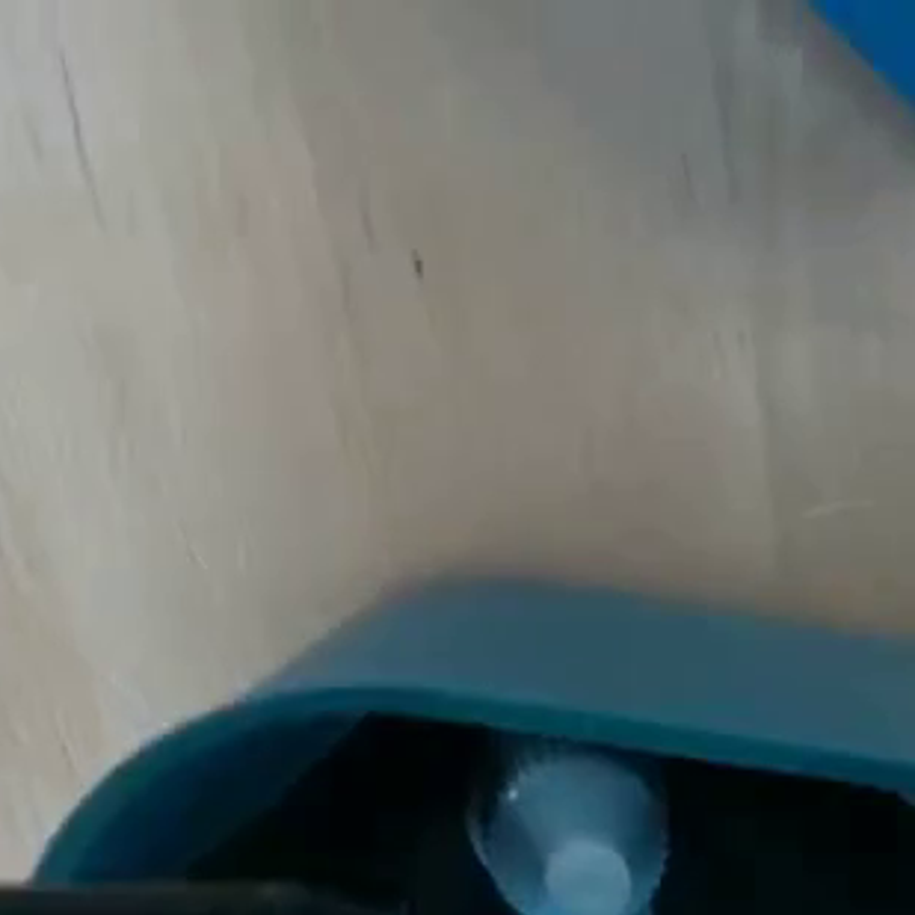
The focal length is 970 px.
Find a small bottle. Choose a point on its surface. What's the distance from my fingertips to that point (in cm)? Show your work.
Where the fingertips would meet: at (560, 694), depth ≈ 10.9 cm
Small bottle: at (572, 812), depth ≈ 7.6 cm
Ahead = object depth − fingertip depth = 7.6 − 10.9 = -3.3 cm
Right of the fingertips ≈ -0.2 cm
Down from the fingertips ≈ 0.4 cm
Straight-line distance = √(ahead² + right² + down²) = √((-3.3)² + (-0.2)² + 0.4²) = 3.3 cm
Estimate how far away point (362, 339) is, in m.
0.119
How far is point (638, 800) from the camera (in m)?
0.080
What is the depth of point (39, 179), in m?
0.118
